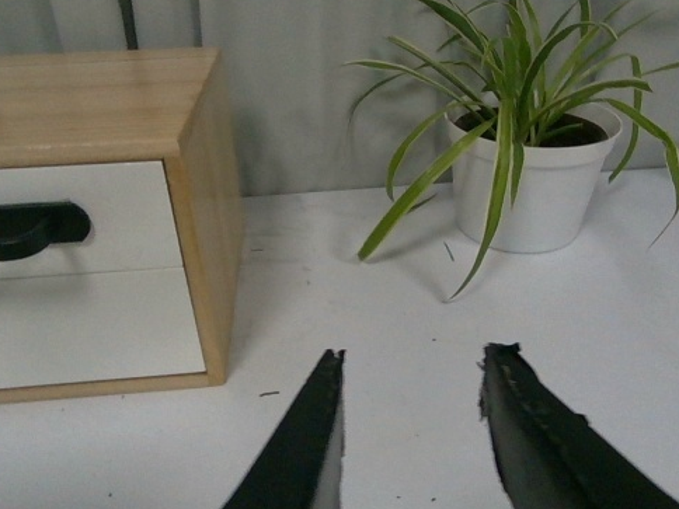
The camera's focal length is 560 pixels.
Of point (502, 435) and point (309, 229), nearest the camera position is point (502, 435).
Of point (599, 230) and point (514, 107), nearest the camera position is point (514, 107).
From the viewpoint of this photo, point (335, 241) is 25.1 in away.
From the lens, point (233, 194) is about 22.7 in away.
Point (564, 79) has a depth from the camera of 22.9 in.
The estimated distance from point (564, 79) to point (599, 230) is 7.1 in.
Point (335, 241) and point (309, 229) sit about 1.7 in from each other.
